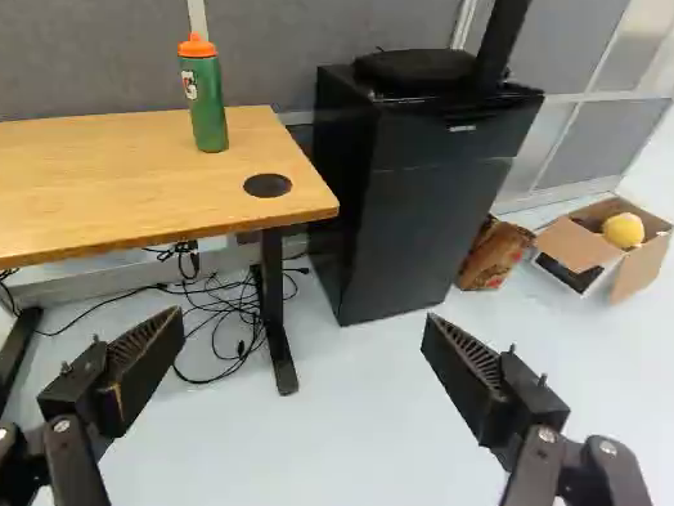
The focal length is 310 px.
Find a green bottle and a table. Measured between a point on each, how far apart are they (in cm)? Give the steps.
Green bottle: at (209, 104), depth ≈ 64.3 cm
Table: at (34, 179), depth ≈ 59.1 cm
Offset in the image plane ≈ 36.8 cm
Depth offset = 64.3 − 59.1 = 5.2 cm
Straight-line distance = √(offset in the image plane² + depth offset²) = √(36.8² + 5.2²) = 37.2 cm
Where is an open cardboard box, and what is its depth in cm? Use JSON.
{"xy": [639, 269], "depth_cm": 124.6}
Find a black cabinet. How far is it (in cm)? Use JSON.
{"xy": [394, 210], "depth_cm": 86.7}
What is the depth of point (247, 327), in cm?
114.6
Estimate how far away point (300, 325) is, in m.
1.155
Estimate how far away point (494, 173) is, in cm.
89.5
